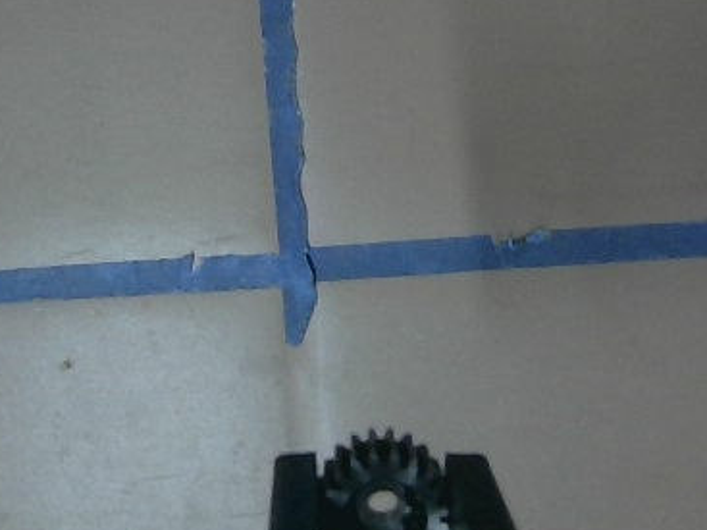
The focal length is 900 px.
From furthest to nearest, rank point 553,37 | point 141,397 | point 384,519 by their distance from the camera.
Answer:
1. point 141,397
2. point 553,37
3. point 384,519

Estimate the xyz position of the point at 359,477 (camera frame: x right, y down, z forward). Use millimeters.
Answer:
(1, 37, 160)

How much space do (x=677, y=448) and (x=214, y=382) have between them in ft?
0.429

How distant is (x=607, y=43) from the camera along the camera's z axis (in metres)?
0.241

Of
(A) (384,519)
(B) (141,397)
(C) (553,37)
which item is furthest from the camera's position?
(B) (141,397)

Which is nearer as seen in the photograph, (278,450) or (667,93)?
(667,93)

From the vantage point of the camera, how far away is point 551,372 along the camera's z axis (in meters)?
0.256

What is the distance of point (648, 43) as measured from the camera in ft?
0.788

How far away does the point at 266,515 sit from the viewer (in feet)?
0.875

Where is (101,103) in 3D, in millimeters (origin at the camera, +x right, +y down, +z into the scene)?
(-72, -46, 250)

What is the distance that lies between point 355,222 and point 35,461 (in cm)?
11.9

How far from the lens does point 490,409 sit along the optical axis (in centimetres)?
25.8

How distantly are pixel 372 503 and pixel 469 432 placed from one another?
0.343ft

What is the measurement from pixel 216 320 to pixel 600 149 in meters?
0.117

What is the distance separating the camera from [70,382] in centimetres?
26.3

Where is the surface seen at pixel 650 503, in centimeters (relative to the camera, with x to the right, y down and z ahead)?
(8.3, 6.6, 26.0)

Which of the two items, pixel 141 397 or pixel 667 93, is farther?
pixel 141 397

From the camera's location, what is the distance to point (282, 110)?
248 millimetres

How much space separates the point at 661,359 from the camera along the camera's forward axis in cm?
25.4

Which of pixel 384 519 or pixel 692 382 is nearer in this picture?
pixel 384 519

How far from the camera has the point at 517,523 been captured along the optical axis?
0.263m

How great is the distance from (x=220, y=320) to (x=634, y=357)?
11.6cm

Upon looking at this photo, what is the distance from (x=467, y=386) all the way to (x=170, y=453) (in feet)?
0.289
